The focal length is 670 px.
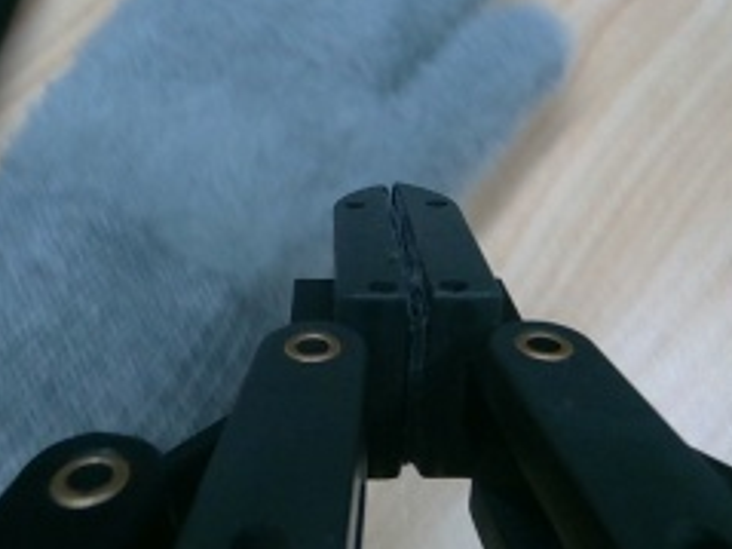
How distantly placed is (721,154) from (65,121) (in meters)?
0.18

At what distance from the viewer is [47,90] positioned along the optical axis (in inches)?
6.87

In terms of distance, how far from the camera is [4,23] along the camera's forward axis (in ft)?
0.58

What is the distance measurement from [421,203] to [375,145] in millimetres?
62

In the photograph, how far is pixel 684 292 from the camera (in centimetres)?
16.8

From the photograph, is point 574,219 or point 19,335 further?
point 574,219

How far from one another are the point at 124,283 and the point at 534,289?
0.10m

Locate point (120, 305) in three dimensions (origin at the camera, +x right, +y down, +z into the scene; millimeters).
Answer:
(-55, 7, 148)

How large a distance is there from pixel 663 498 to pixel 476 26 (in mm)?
160

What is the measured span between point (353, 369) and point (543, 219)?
0.11 metres

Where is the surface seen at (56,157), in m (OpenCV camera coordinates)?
(-0.079, -0.030, 0.165)

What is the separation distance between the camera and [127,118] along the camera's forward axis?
0.17m

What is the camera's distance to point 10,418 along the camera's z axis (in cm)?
13.1

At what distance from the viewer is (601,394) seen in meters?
0.07

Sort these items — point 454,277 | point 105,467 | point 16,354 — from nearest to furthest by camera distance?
point 105,467, point 454,277, point 16,354

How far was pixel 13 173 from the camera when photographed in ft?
0.54

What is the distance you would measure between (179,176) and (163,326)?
40 millimetres

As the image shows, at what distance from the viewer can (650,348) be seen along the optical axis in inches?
6.37

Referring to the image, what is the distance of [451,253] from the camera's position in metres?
0.09

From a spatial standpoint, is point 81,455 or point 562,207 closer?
point 81,455

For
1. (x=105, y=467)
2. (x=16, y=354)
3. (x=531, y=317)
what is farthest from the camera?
(x=531, y=317)

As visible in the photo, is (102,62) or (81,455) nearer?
(81,455)

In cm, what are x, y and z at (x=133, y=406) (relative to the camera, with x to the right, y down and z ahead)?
(-4.8, 2.7, 13.7)
